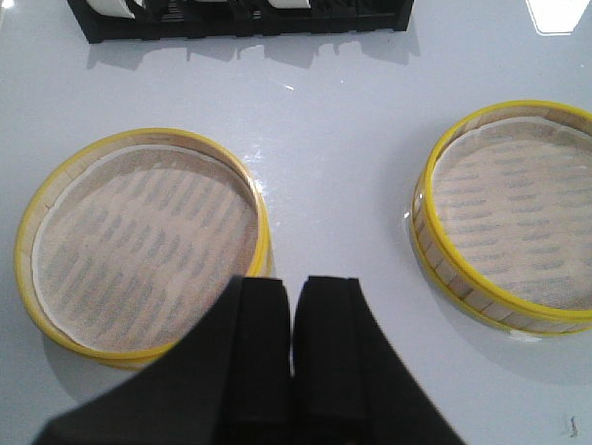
The picture puts the point at (536, 289) at a depth of 426 mm.
The distance from the camera to the point at (39, 83) is 567 mm.
The range from the camera to the point at (33, 11) is 616 mm.
In this image, the depth of the point at (490, 170) is roughly 477 mm.
The camera's distance to the point at (86, 9) comes out to 556 mm.
Measured from the camera, the closer of the point at (329, 284) and the point at (509, 436) is the point at (329, 284).
